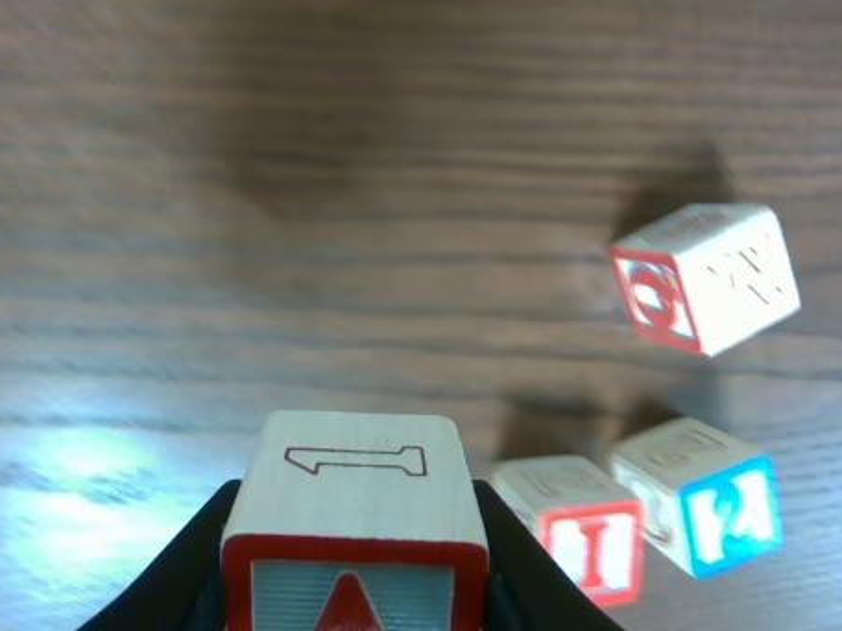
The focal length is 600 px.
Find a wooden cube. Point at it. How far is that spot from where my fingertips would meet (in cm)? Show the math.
Where the fingertips would meet: at (343, 511), depth ~ 9.5 cm
Wooden cube: at (702, 264), depth ~ 15.1 cm
Forward = object depth - fingertip depth = 15.1 - 9.5 = 5.6 cm
Right of the fingertips ~ 9.1 cm
Down from the fingertips ~ -4.3 cm
Straight-line distance = sqrt(forward**2 + right**2 + down**2) = sqrt(5.6**2 + 9.1**2 + (-4.3)**2) = 11.5 cm
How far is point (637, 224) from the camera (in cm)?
18.0
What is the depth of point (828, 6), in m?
0.18
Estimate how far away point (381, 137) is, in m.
0.16
